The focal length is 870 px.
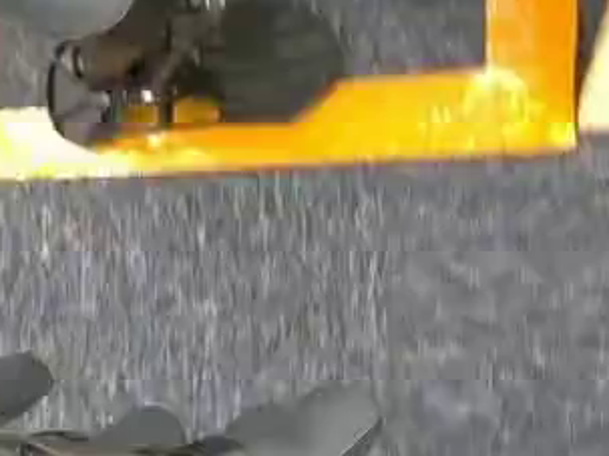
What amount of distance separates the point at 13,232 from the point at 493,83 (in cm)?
41.5

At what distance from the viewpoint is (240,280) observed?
2.290 feet

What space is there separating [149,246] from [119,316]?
64 mm

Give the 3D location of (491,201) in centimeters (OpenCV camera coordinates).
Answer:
(13.2, -2.0, 67.1)

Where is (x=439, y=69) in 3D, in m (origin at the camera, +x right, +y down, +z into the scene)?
(0.099, -0.122, 0.688)

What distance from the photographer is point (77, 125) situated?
0.725m

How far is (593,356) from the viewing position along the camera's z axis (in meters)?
0.649

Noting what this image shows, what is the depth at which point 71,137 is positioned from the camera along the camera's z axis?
0.725 meters

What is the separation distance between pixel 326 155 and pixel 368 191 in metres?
0.044

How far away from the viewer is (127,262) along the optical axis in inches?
28.24

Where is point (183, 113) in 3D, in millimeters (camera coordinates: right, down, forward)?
(-100, -94, 705)

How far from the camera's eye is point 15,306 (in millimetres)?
732

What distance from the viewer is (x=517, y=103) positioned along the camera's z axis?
675 mm

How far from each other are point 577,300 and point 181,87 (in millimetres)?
333

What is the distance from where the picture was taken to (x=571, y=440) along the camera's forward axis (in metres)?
0.646

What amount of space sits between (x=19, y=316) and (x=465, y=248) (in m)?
0.372

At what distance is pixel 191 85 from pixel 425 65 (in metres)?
0.181

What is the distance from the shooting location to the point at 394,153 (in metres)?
0.687
